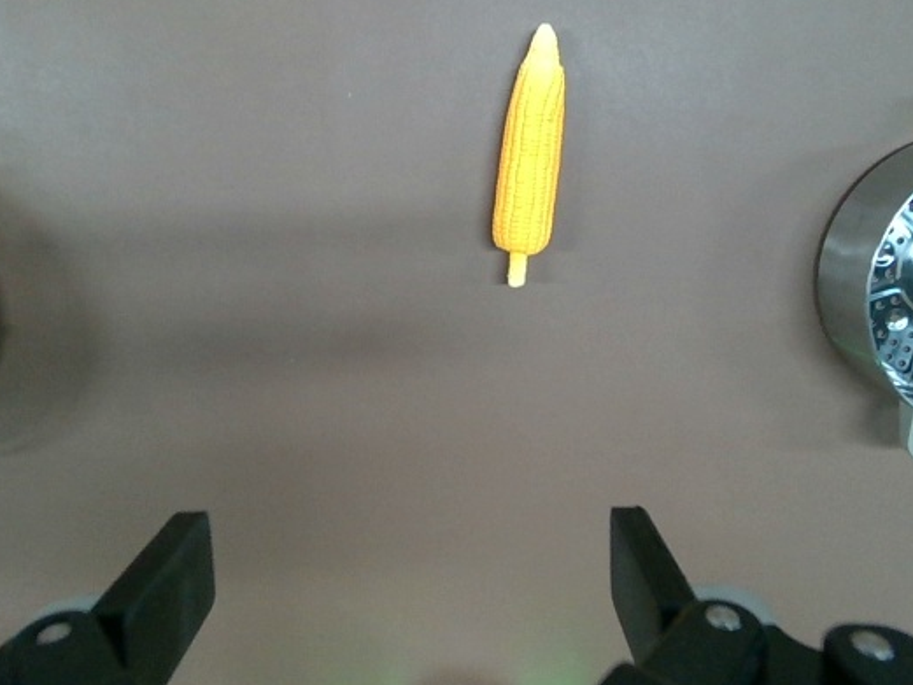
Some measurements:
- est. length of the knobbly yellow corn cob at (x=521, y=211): 215 millimeters
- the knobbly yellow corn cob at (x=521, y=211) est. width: 46 millimeters
